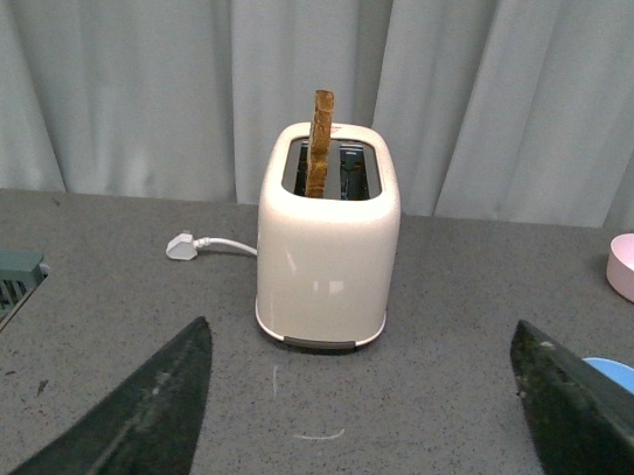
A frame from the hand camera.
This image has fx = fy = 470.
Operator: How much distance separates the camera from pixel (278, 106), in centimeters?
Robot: 64.3
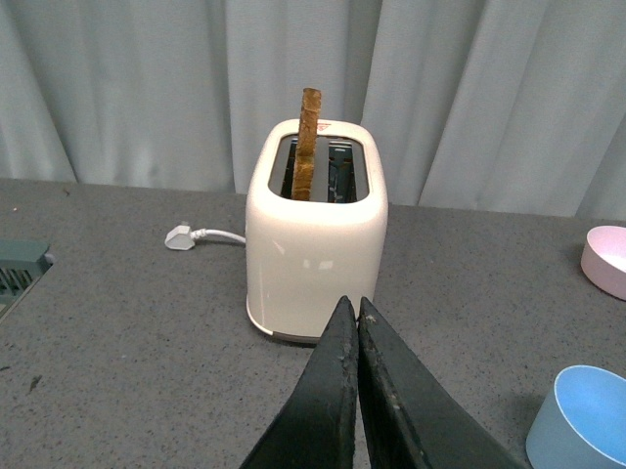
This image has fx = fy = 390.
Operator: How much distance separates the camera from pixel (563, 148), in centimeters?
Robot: 57.3
